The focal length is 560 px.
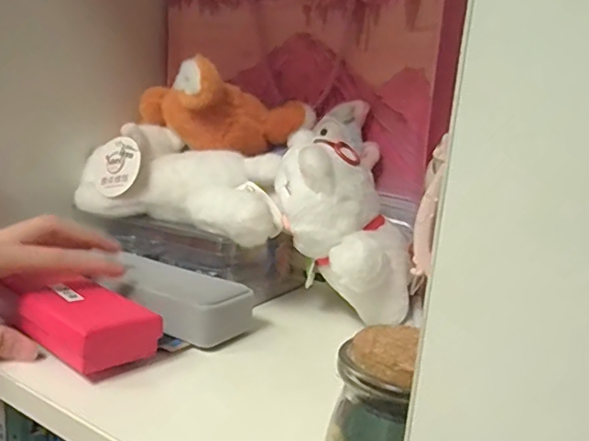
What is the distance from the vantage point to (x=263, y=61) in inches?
21.34

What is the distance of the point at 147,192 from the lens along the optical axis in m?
0.449

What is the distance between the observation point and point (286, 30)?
53.0 centimetres

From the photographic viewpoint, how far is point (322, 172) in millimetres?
377

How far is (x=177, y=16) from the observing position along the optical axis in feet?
1.860

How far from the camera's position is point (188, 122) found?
0.466 m

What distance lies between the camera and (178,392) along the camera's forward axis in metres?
0.318

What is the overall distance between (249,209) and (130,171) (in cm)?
11.3

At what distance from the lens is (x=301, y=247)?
1.350 feet

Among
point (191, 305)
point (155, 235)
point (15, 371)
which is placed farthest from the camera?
point (155, 235)

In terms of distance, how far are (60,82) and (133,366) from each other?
0.436 metres

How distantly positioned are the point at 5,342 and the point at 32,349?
0.018m

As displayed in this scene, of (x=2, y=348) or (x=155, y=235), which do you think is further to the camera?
(x=155, y=235)

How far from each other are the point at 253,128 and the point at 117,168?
0.383 ft

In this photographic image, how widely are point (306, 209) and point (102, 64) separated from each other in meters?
0.396

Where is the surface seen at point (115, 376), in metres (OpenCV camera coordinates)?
(-0.104, 0.091, 0.317)

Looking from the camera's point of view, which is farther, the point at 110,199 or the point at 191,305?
the point at 110,199

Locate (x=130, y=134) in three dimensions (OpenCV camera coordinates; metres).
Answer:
(-0.135, -0.071, 0.456)

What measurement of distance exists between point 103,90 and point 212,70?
0.289m

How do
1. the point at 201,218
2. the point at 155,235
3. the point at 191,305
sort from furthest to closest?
the point at 155,235, the point at 201,218, the point at 191,305

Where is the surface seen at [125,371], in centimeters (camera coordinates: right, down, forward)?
(-10.0, 9.0, 32.3)

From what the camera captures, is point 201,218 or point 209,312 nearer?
point 209,312

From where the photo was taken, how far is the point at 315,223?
15.38 inches
